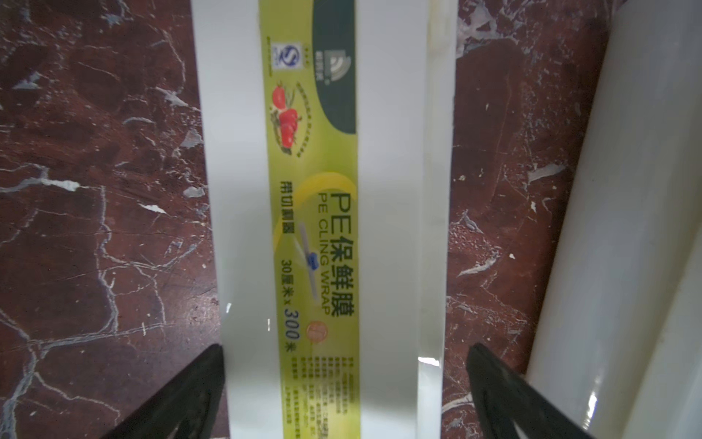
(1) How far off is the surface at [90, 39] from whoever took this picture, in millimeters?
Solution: The surface at [90, 39] sits about 147 millimeters away.
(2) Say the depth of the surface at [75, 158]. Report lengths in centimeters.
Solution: 15.3 centimeters.
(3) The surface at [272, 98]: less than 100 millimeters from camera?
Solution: Yes.
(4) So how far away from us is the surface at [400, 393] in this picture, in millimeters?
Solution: Roughly 94 millimeters from the viewpoint.
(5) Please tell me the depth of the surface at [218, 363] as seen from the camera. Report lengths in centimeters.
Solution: It's 8.8 centimeters away.
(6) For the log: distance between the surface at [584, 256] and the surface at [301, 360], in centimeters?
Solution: Estimated: 19.7 centimeters.
